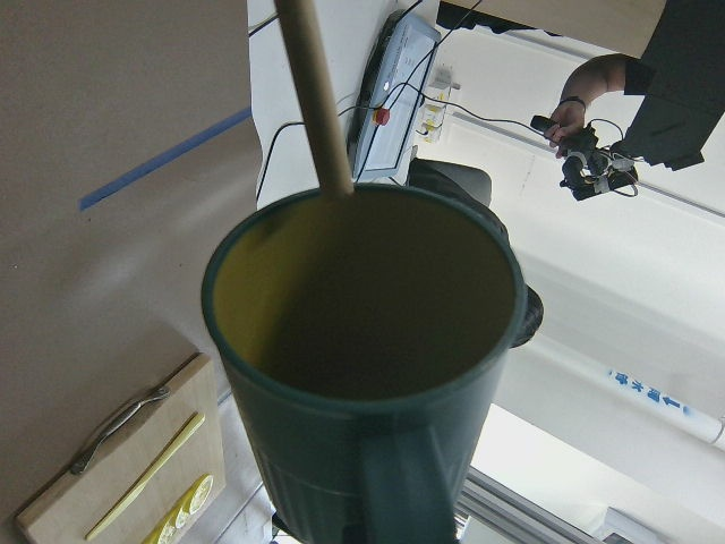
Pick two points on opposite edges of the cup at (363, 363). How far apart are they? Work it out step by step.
Real size ≈ 6.1 cm
Edge pixels: (223, 363), (503, 363)
Size in the image = 503 - 223 = 280 px
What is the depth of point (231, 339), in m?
0.143
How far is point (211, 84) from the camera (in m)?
0.449
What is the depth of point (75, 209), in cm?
38.3
